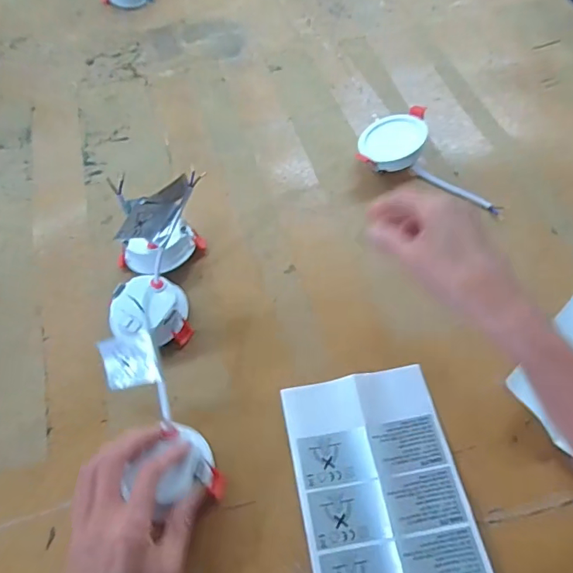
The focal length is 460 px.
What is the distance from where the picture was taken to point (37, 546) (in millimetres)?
359

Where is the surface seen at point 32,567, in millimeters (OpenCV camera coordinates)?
(-195, 216, 353)

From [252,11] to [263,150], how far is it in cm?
27.5

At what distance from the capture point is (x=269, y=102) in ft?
1.89

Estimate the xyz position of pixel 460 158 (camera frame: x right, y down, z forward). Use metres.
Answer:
(0.198, -0.147, 0.530)

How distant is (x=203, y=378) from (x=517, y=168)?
0.41 meters

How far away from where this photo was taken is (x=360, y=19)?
25.80 inches

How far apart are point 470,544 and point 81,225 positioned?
1.530 feet

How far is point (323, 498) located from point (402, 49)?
0.56m

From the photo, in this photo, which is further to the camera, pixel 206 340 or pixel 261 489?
pixel 206 340

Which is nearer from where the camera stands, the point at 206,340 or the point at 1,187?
the point at 206,340

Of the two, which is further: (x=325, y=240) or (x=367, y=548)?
(x=325, y=240)

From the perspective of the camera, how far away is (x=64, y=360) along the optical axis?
1.420 feet

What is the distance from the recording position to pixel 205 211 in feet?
1.65

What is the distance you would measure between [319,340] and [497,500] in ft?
0.62

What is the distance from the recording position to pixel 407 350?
424mm

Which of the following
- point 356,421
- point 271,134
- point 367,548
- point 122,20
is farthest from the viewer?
point 122,20

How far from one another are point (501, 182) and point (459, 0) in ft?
1.12

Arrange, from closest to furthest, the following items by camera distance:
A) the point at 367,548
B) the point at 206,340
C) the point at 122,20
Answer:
the point at 367,548 → the point at 206,340 → the point at 122,20

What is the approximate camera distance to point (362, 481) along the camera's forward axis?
374 mm

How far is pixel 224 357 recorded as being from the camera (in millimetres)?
429

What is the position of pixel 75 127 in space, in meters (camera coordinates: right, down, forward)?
(-0.265, -0.199, 0.567)

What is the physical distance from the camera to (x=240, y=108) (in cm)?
57.3
